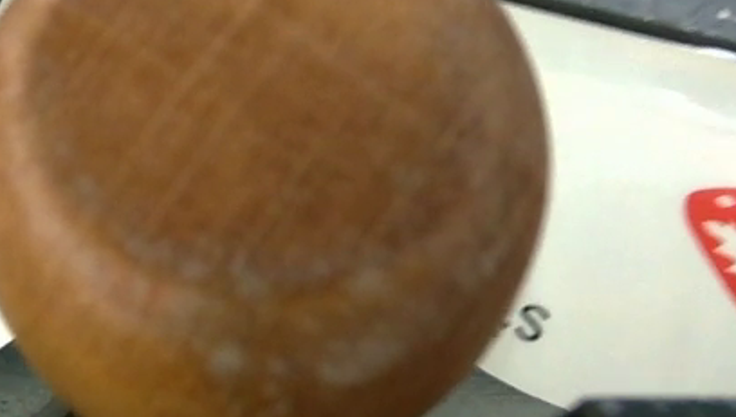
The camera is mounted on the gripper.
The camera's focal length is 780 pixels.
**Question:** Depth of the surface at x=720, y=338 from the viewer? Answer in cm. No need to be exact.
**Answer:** 25 cm

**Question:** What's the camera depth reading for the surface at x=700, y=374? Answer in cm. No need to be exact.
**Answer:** 25 cm

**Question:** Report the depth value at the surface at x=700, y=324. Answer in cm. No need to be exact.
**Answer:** 25 cm

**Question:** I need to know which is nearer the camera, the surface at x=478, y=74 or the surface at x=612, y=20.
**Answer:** the surface at x=478, y=74

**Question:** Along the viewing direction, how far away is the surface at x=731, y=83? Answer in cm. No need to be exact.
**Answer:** 27 cm

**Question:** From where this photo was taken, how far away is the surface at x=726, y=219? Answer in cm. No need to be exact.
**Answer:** 26 cm

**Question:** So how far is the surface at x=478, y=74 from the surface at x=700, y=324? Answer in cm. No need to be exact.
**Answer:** 22 cm

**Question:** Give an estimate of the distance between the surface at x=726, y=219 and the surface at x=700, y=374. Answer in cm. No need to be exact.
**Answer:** 5 cm

